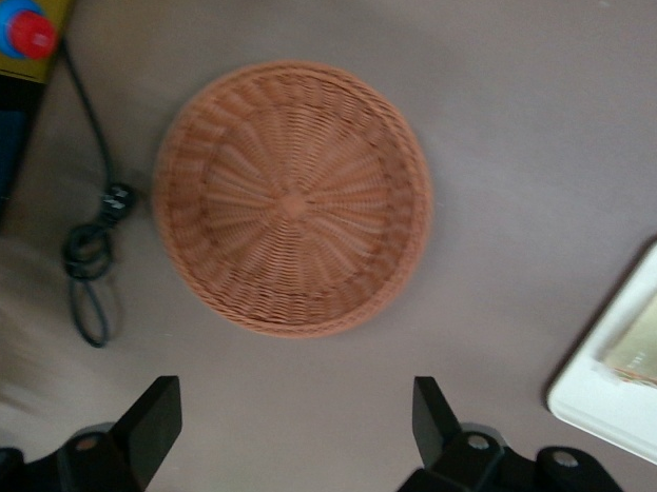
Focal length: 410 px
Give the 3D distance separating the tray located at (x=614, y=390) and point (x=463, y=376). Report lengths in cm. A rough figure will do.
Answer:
Close to 19 centimetres.
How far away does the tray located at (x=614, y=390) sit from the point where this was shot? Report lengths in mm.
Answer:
Roughly 503 millimetres.
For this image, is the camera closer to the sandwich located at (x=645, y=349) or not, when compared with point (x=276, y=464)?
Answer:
Yes
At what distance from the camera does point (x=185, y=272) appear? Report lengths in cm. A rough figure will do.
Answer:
That's 46 centimetres.
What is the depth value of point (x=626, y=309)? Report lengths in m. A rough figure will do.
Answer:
Approximately 0.48 metres.
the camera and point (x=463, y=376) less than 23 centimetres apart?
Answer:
No
